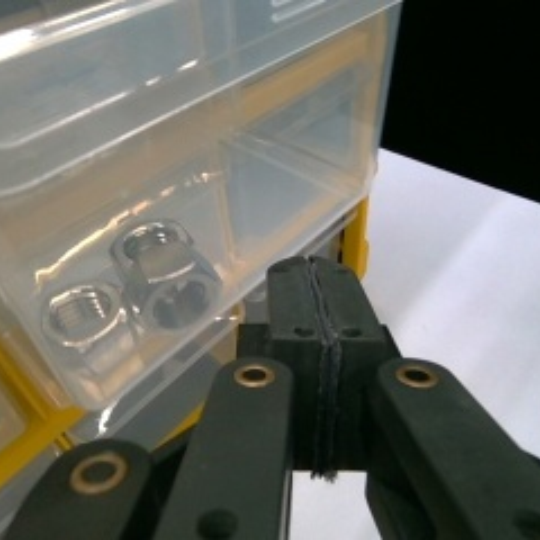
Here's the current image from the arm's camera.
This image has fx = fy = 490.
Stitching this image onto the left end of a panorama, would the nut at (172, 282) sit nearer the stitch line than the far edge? no
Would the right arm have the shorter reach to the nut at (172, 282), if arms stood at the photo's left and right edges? no
